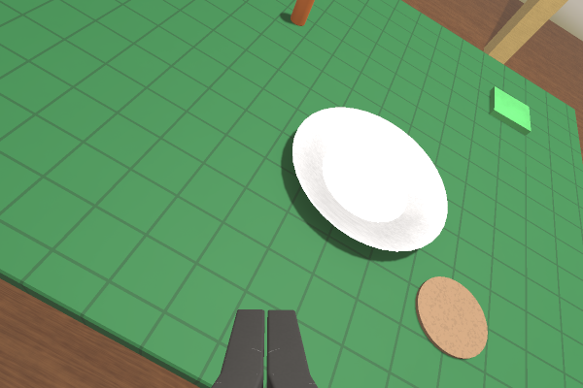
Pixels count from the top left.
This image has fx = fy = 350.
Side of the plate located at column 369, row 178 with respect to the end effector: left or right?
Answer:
Right.
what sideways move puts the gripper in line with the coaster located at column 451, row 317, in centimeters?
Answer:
Right 19 cm.
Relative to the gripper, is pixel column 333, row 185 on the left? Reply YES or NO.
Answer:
NO.
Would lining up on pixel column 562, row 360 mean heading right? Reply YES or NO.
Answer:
YES.
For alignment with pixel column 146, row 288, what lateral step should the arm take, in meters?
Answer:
Left 0.10 m.
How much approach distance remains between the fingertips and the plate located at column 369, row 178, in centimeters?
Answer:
About 32 cm.
